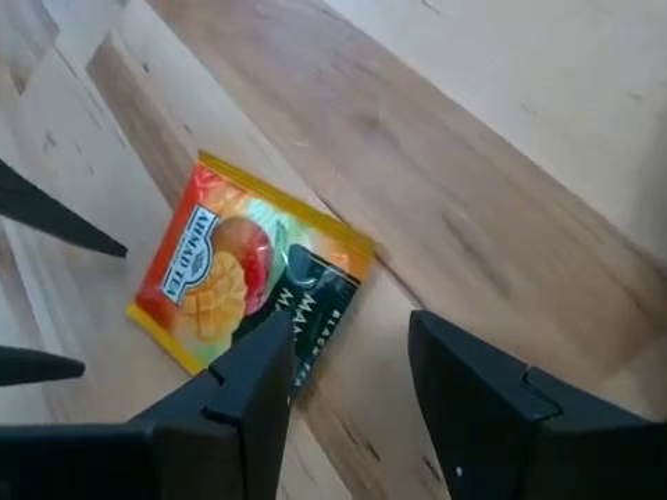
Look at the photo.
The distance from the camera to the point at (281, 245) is 0.13m.
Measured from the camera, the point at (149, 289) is 0.15m away.
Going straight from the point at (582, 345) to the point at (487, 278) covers 0.02m.
